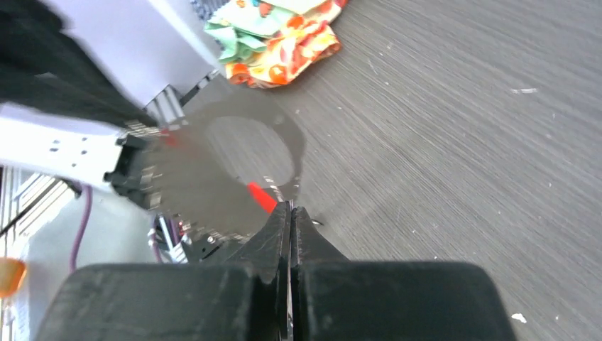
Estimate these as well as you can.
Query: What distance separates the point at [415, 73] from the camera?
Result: Approximately 41.6 centimeters.
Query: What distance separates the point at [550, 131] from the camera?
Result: Approximately 31.9 centimeters.
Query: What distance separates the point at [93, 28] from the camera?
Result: Approximately 53.1 centimeters.
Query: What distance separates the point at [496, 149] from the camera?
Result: Approximately 33.5 centimeters.
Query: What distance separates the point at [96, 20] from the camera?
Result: Approximately 52.5 centimeters.
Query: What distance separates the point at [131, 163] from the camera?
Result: Approximately 37.9 centimeters.
